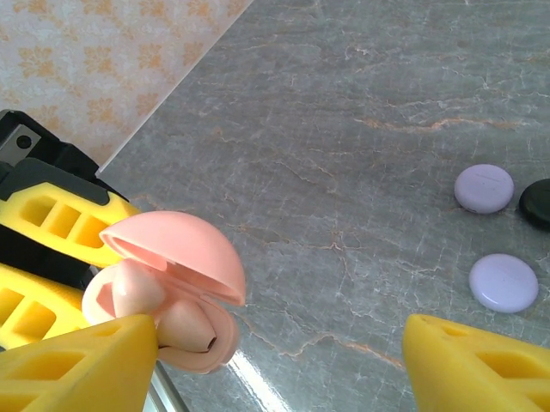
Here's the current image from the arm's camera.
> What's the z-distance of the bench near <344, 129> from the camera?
43.1 cm
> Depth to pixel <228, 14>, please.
71.1 cm
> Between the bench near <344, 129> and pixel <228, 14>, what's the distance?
45.9 cm
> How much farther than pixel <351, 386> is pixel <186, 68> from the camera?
40.5 cm
